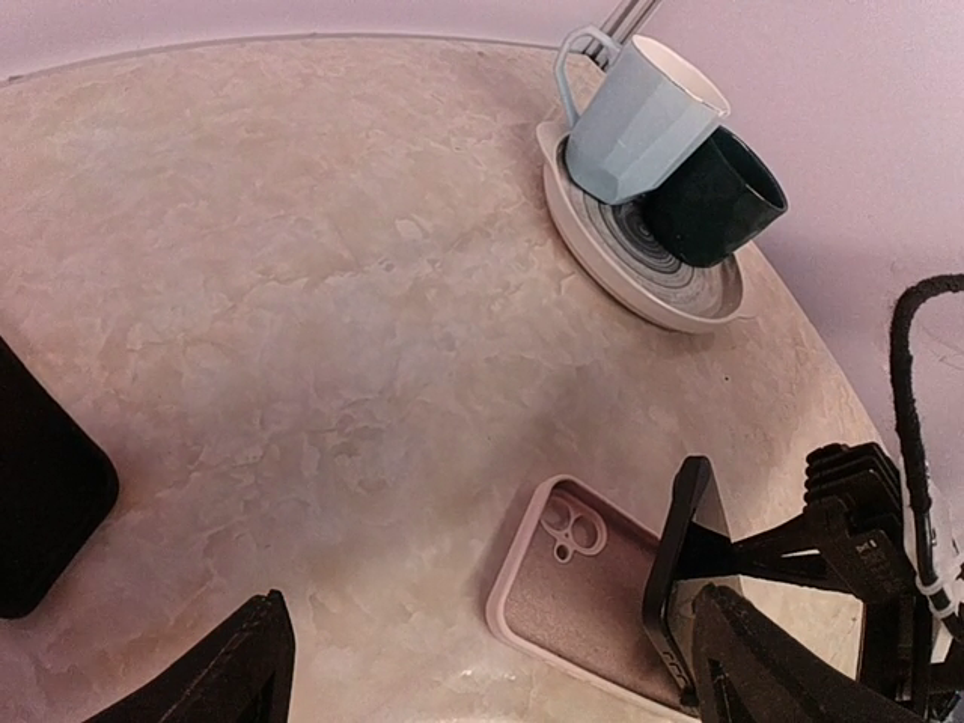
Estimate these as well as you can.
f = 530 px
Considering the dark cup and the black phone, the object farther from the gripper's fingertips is the dark cup.
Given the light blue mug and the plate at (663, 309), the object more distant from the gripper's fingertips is the light blue mug.
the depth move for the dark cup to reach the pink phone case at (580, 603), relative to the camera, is closer
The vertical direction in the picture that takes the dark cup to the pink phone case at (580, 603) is down.
